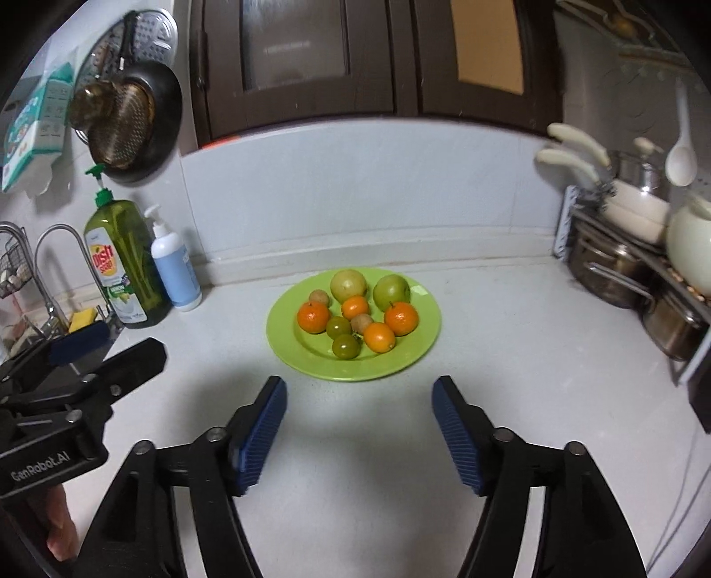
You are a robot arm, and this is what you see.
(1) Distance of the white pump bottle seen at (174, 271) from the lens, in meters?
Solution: 0.360 meters
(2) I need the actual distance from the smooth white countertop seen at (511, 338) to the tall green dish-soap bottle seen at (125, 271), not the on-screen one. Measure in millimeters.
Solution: 573 millimeters
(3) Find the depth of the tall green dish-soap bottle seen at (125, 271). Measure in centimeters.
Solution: 31.0 centimeters
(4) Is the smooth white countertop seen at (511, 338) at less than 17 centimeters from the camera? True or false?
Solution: false
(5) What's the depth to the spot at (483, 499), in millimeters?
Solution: 168 millimeters
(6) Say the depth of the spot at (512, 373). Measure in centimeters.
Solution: 27.2 centimeters
